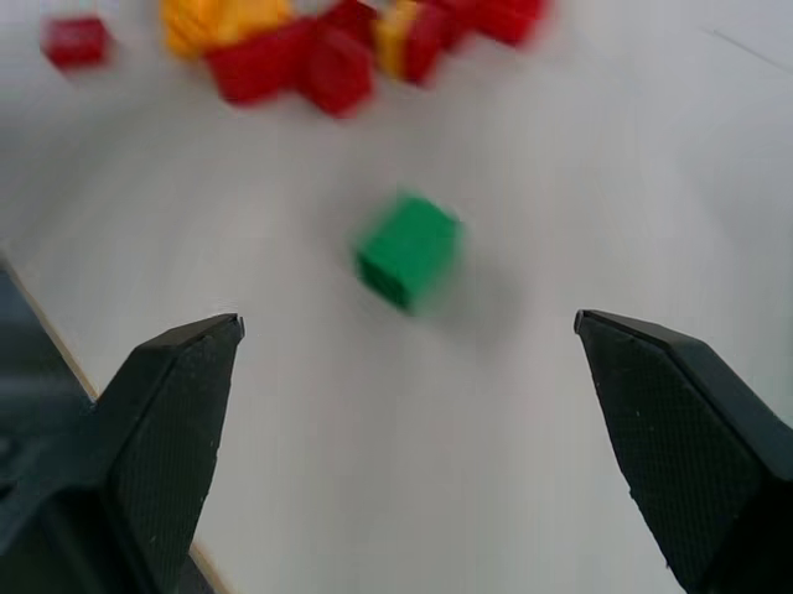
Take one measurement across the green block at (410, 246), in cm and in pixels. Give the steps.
True span ≈ 4.5 cm
Edge pixels: (377, 292), (440, 208)
Span in the image = √((440 - 377)² + (292 - 208)²) = 105 px
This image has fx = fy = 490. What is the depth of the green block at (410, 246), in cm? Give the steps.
Depth = focal length × true span / span in the image = 490 × 4.5 / 105 = 21.0 cm
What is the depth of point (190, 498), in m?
0.074
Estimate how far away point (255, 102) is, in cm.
27.6
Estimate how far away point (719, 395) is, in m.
0.065
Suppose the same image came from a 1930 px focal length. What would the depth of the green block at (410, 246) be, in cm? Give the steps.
Depth = focal length × true span / span in the image = 1930 × 4.5 / 105 = 82.7 cm
